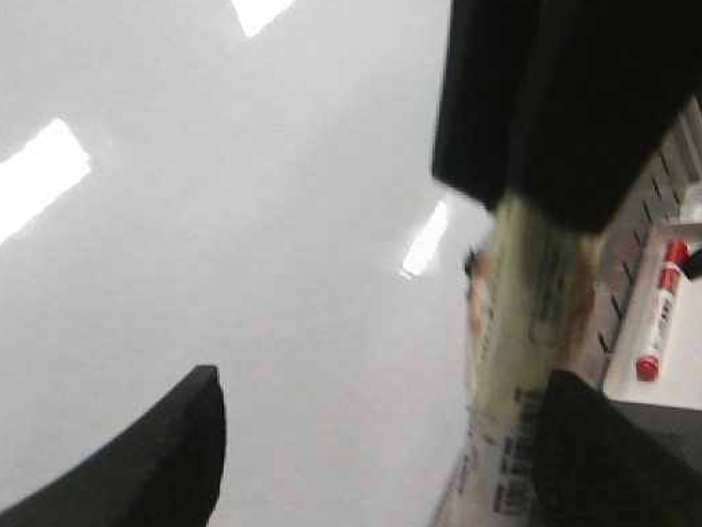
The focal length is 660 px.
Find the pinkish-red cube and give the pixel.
Not in the image
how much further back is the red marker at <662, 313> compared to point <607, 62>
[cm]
39.9 centimetres
